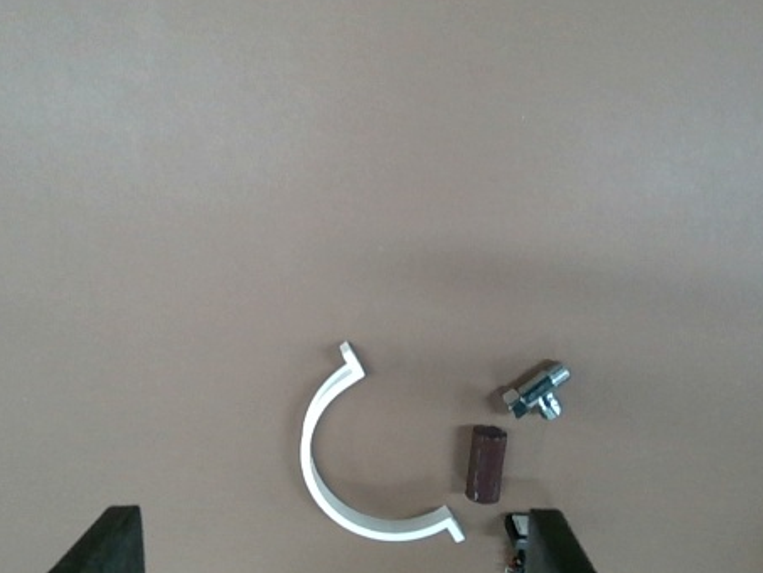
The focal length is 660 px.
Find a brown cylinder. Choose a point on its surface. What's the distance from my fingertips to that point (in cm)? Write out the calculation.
Where the fingertips would meet: at (334, 545), depth ~ 16.4 cm
Brown cylinder: at (485, 462), depth ~ 55.4 cm
Ahead = object depth - fingertip depth = 55.4 - 16.4 = 39.0 cm
Right of the fingertips ~ 10.4 cm
Down from the fingertips ~ 7.7 cm
Distance = sqrt(ahead**2 + right**2 + down**2) = sqrt(39.0**2 + 10.4**2 + 7.7**2) = 41.1 cm
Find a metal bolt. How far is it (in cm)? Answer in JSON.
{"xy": [536, 391], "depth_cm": 54.8}
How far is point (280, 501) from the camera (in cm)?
56.8
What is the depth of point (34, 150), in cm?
49.9
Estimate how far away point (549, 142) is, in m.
0.528
